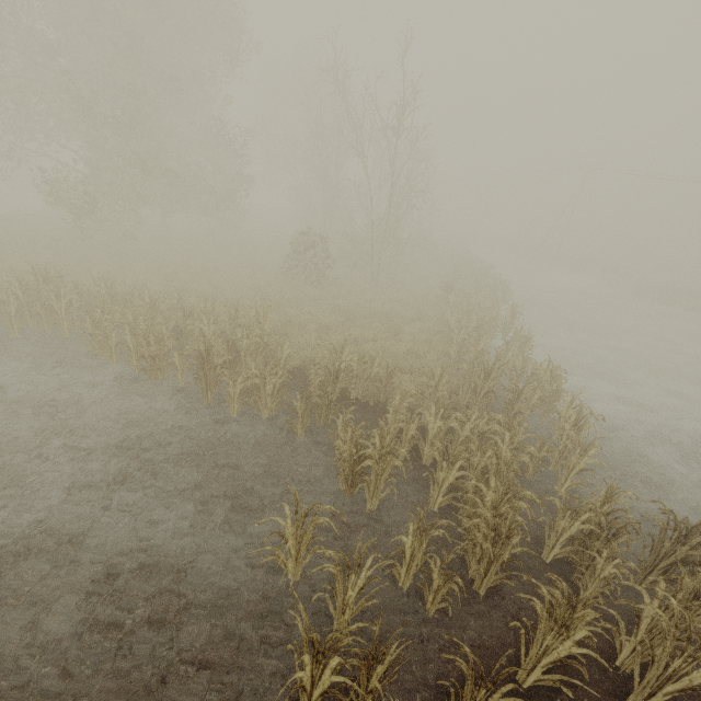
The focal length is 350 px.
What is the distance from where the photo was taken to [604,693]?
188 inches

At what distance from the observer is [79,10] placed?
711 inches

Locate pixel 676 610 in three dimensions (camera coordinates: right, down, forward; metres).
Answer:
(3.88, 3.10, 4.17)

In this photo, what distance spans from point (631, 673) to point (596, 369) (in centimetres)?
1367

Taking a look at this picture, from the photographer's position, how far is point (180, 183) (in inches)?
870

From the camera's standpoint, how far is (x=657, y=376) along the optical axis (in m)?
16.6

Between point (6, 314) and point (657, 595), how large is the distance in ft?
52.6

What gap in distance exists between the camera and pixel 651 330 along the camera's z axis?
82.0 ft

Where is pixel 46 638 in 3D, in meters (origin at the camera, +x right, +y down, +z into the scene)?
(-3.86, 3.65, 4.45)

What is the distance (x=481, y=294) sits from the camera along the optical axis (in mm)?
19047

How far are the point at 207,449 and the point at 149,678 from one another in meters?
4.02

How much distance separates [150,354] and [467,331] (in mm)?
10716

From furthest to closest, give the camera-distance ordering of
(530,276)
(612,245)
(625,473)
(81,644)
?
1. (612,245)
2. (530,276)
3. (625,473)
4. (81,644)

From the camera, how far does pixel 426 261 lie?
32156mm

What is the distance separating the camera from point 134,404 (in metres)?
8.77

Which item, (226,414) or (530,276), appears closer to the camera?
(226,414)

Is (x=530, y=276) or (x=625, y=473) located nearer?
(x=625, y=473)

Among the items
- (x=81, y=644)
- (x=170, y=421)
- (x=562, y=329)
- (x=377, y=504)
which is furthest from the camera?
(x=562, y=329)

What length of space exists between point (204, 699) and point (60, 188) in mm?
22512

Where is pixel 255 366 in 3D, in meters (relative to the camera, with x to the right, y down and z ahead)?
(-2.35, 0.39, 8.70)

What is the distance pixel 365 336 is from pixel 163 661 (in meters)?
11.0

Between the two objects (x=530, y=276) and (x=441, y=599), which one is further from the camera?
(x=530, y=276)
